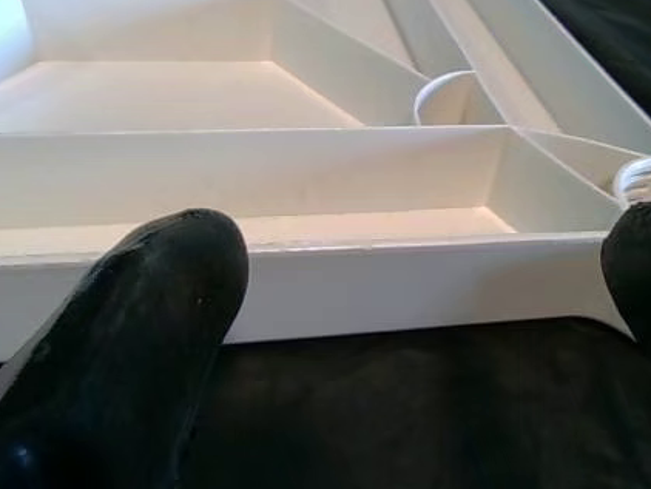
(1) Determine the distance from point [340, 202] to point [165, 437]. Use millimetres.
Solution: 119mm
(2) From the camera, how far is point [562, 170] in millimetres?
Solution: 167mm
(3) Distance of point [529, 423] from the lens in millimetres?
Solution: 163mm
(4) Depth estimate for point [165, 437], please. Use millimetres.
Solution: 77mm
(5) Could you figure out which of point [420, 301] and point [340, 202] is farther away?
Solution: point [340, 202]
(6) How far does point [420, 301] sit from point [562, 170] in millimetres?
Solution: 54mm
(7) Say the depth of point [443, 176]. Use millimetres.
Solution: 186mm
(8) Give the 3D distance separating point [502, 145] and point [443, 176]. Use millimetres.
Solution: 20mm
